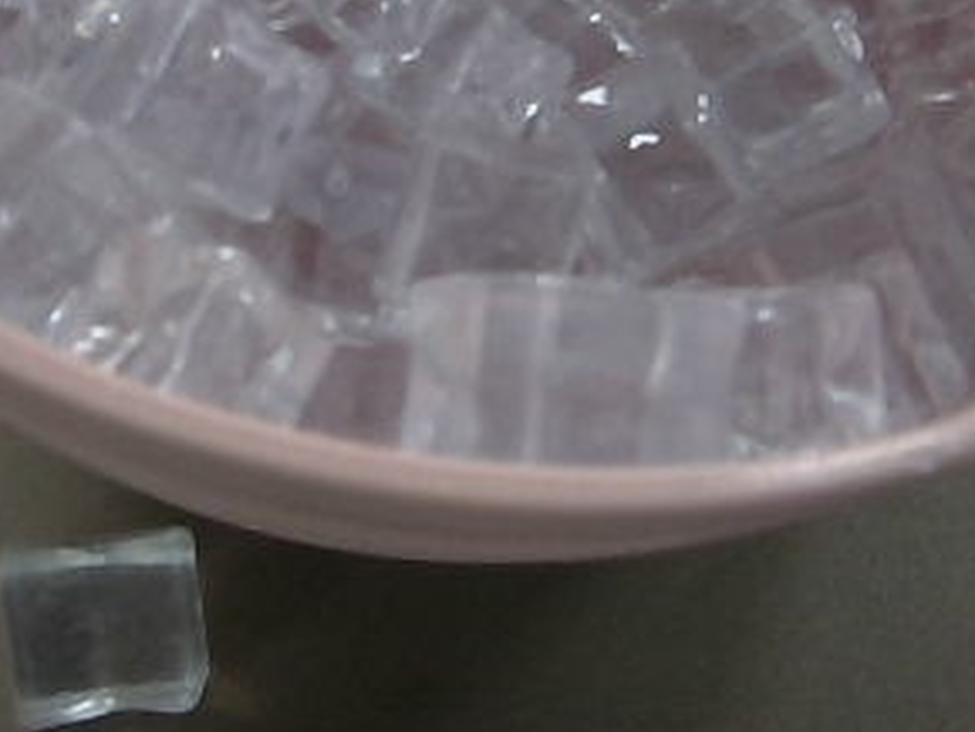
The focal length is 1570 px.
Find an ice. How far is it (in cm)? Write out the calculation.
Position in the image: (102, 622)
Edges: (9, 643), (200, 618)
Apparent size = sqrt((200 - 9)^2 + (643 - 618)^2) = 193 px
Physical size ≈ 2.5 cm
Distance from the camera = focal length * physical size / apparent size = 1570 * 2.5 / 193 = 20.3 cm
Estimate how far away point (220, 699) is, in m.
0.205
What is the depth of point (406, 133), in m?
0.177
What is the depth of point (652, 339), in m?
0.155
